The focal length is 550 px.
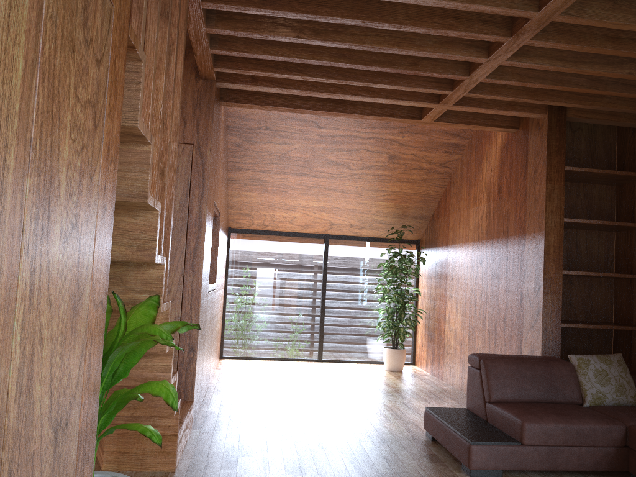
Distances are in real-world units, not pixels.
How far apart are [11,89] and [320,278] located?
239 inches

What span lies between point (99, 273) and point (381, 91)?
3.05 m

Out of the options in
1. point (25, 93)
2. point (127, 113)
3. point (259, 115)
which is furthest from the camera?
point (259, 115)

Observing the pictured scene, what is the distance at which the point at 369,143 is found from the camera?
5503 mm

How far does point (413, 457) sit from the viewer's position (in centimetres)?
321

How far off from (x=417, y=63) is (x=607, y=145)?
2.13m

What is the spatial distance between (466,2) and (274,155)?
3.33 m

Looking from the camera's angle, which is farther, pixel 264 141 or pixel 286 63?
pixel 264 141

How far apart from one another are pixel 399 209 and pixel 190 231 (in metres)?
3.30

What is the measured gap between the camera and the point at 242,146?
18.0 feet

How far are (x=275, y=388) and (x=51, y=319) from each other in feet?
13.9

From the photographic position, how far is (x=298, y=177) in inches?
232

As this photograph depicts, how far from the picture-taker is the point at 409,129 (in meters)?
5.36

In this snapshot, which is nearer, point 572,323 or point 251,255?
point 572,323

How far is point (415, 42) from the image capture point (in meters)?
3.06

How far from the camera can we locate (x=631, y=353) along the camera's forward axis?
13.8 ft

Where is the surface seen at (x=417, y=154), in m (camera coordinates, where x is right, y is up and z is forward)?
(0.92, 0.89, 5.65)

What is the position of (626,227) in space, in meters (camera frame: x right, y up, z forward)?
(2.24, 0.11, 4.11)

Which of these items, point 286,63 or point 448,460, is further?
point 286,63

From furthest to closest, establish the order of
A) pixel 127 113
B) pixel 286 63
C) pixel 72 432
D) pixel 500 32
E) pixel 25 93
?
pixel 286 63
pixel 500 32
pixel 127 113
pixel 72 432
pixel 25 93

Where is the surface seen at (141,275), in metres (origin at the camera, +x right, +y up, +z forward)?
(-0.68, -0.12, 2.03)

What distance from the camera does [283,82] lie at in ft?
12.4

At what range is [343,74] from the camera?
357cm
